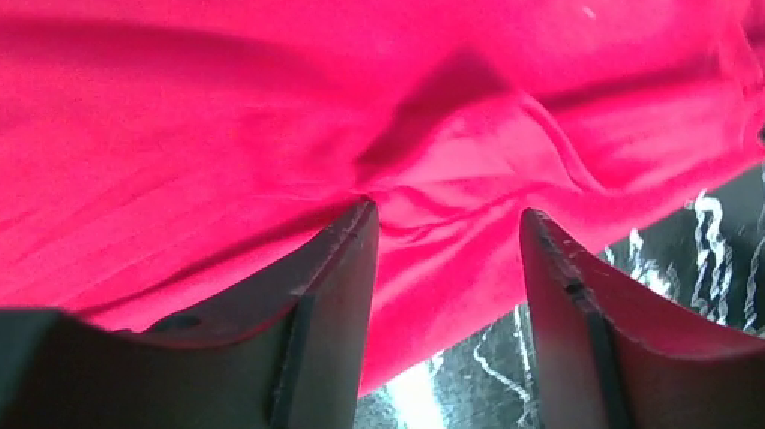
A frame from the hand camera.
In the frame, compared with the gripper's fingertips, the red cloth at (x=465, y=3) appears higher.
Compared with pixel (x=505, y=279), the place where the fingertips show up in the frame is higher.
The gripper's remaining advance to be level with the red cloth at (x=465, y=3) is 9 centimeters.
